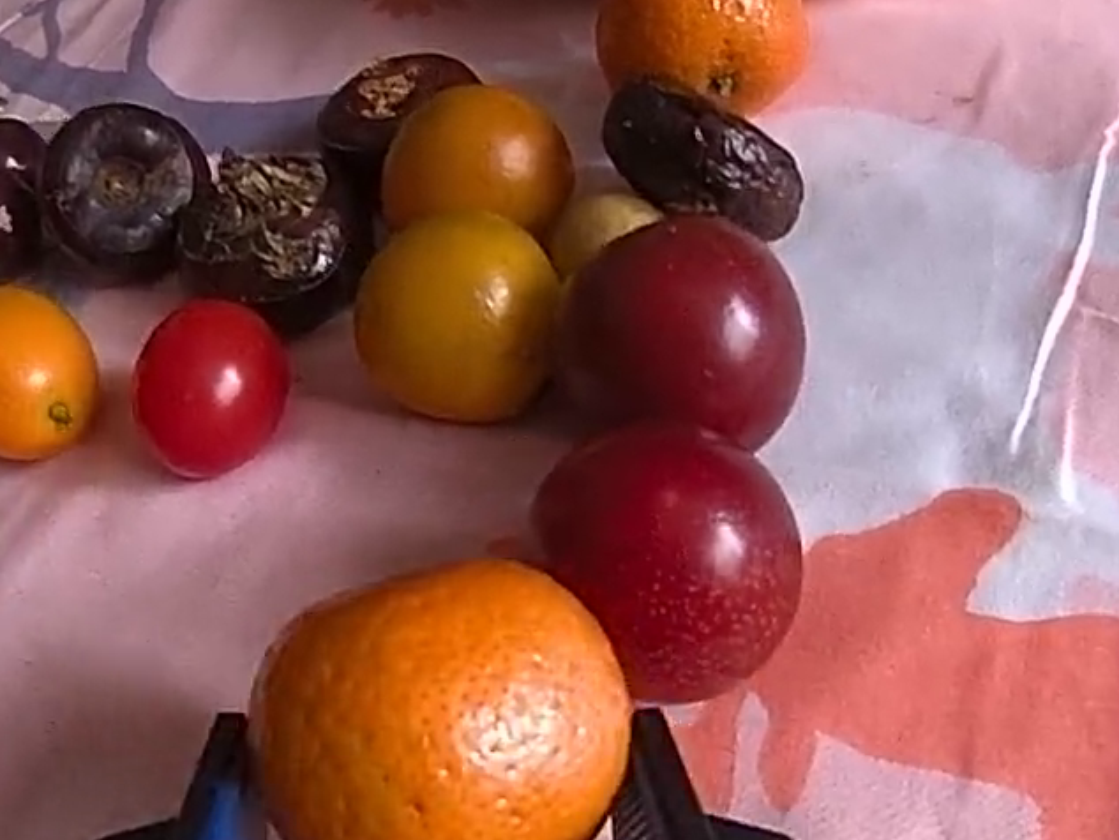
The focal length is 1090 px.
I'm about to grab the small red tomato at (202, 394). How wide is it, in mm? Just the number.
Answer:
30
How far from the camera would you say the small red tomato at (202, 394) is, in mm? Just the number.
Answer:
190
